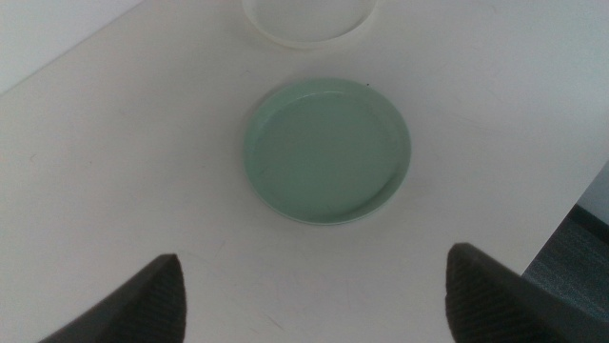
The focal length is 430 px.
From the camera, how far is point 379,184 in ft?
1.567

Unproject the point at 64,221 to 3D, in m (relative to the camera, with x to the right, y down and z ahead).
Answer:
(-0.268, 0.056, 0.484)

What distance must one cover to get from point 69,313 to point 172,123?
0.243 m

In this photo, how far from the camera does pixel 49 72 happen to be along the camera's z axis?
0.599 m

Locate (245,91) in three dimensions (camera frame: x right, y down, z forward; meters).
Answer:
(-0.076, -0.105, 0.566)

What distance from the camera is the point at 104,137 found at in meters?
0.541

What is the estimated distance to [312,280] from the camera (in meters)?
0.434

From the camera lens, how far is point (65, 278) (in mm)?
450

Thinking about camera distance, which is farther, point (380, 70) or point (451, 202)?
point (380, 70)

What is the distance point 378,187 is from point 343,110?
11.5cm

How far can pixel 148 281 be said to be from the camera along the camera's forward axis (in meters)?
0.099

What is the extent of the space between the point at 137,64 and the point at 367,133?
1.105ft

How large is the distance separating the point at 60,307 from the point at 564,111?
0.596 meters

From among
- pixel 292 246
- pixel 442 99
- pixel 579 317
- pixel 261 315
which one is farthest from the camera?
pixel 442 99

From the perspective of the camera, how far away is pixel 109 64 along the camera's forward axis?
0.605 metres

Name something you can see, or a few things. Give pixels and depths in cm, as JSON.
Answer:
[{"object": "green bowl", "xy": [325, 151], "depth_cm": 50.5}, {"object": "white bowl", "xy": [306, 21], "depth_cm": 62.6}]

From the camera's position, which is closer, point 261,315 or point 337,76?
point 261,315

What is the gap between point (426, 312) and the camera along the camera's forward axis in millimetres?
413
